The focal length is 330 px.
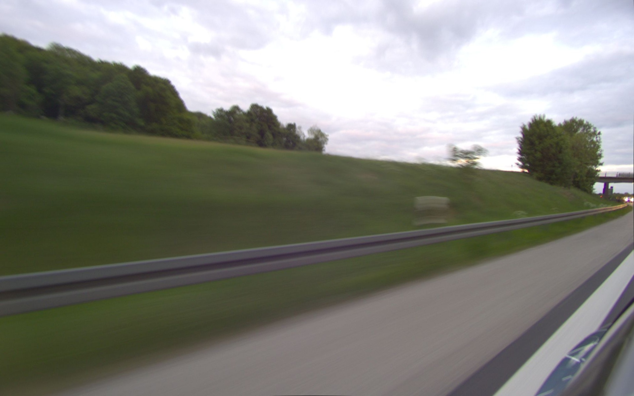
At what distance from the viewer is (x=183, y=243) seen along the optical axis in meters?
6.43

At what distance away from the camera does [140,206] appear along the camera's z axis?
642cm

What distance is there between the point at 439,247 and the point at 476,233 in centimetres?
112

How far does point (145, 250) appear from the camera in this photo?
5.92 metres

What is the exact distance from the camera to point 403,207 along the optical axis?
12324 millimetres

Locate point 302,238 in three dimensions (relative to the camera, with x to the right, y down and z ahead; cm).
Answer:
(-24, 102, 797)

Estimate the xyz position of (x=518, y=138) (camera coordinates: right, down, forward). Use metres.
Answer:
(26.07, -6.86, 41.61)

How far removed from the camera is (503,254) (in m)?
8.09

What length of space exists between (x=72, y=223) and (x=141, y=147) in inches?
155

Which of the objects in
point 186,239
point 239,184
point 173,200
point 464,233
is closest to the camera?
point 186,239

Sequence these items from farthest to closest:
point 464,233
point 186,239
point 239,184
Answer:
point 239,184 → point 464,233 → point 186,239

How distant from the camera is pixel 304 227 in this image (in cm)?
830

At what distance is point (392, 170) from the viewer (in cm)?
1627

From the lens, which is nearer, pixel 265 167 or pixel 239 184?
pixel 239 184

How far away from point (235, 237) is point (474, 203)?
43.5 ft

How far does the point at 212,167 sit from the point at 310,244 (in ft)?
12.0

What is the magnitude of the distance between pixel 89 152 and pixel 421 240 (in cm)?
751

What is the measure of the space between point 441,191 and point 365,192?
18.3 feet

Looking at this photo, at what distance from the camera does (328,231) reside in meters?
8.59

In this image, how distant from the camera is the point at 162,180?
24.7 ft

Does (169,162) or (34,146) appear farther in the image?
(169,162)

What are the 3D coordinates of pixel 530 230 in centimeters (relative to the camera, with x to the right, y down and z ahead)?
(754, 122, 1134)

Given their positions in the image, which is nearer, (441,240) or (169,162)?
(441,240)
